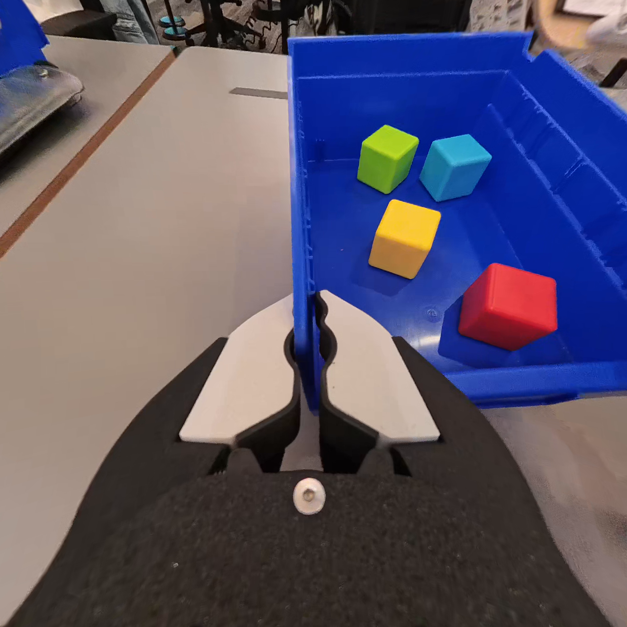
sensor-to-spot at x=137, y=28 distance	751 mm
sensor-to-spot at x=281, y=412 distance	68 mm
sensor-to-spot at x=280, y=52 distance	2267 mm
sensor-to-spot at x=320, y=188 distance	284 mm
sensor-to-spot at x=294, y=161 distance	146 mm
sensor-to-spot at x=409, y=430 distance	64 mm
the spot at x=152, y=114 camera depth	374 mm
